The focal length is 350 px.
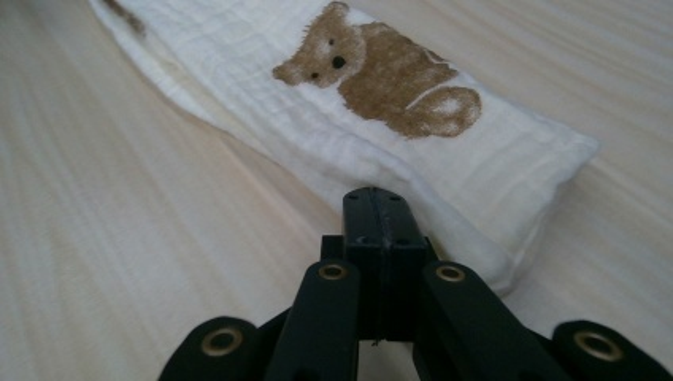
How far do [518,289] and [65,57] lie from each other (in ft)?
0.73

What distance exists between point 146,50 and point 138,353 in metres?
0.14

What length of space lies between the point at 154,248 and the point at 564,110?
0.16 m

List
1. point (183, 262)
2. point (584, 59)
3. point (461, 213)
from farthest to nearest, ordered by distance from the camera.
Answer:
1. point (584, 59)
2. point (183, 262)
3. point (461, 213)

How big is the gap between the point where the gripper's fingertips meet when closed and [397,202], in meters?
0.02

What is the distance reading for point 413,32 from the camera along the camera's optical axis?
0.15m

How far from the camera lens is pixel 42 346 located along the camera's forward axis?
4.32 inches

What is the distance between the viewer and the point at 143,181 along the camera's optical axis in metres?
0.13

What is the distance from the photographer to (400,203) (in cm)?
9.1

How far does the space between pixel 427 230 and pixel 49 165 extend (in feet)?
0.50

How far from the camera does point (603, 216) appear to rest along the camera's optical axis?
0.11m

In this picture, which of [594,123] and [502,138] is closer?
[502,138]

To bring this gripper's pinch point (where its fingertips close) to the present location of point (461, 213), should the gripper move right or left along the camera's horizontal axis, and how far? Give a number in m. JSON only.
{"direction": "right", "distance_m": 0.025}

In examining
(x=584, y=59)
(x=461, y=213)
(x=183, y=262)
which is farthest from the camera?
(x=584, y=59)

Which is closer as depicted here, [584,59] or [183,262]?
[183,262]

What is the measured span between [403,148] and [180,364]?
8.5cm

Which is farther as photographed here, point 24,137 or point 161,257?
point 24,137

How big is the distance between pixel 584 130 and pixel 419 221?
7.9cm

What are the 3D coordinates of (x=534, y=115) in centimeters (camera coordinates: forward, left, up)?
(10.9, -6.3, 2.4)

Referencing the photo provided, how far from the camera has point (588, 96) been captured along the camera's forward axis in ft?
0.43

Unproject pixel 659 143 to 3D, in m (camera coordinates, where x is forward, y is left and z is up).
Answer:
(0.118, -0.112, 0.016)

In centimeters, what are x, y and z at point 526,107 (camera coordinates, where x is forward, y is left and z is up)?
(12.9, -7.1, 3.1)

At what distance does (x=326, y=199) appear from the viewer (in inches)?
4.05

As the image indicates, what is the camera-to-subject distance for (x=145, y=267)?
11.8 centimetres

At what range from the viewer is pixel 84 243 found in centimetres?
12.4

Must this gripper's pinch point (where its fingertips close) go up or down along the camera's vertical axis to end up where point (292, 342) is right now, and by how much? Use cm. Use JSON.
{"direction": "down", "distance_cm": 1.6}

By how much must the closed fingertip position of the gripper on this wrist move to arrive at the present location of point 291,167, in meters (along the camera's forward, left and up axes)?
(0.002, 0.024, 0.014)
